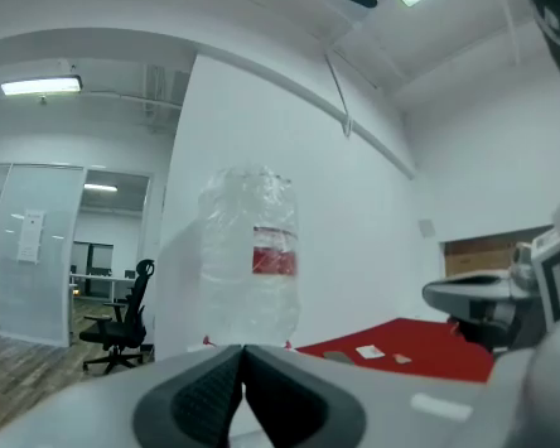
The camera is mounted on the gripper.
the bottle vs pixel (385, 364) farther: Pixel (385, 364)
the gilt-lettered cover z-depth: Not found
